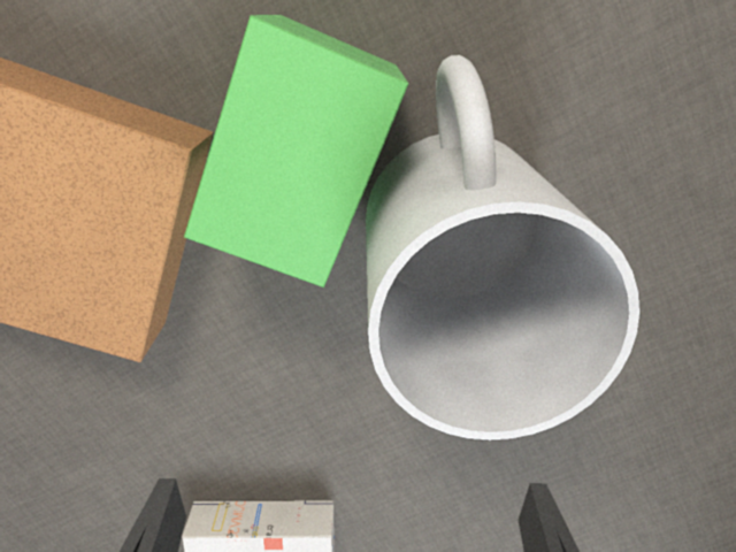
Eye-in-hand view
[request] Work out how far the block at (293, 147) is from the camera's viewpoint.
[reply] ~0.194 m
[request] which is nearer, pixel (585, 331) or the box at (260, 527)
[reply] pixel (585, 331)
[request] Report the depth value at the mug at (489, 283).
[reply] ~0.291 m
[request] Estimate the camera's range to pixel (106, 188).
[reply] ~0.234 m
[request] Which is the more distant of pixel (688, 244) and pixel (629, 467)?
[reply] pixel (629, 467)
